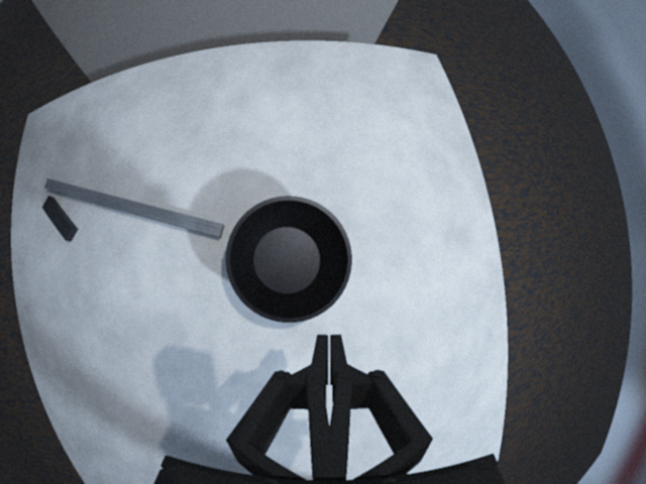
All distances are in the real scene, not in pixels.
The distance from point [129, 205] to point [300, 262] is 20 centimetres.
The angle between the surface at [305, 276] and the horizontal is 0°.
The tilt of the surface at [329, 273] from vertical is 31°.
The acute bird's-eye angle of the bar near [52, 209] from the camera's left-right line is 36°.
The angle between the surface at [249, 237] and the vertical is 32°.
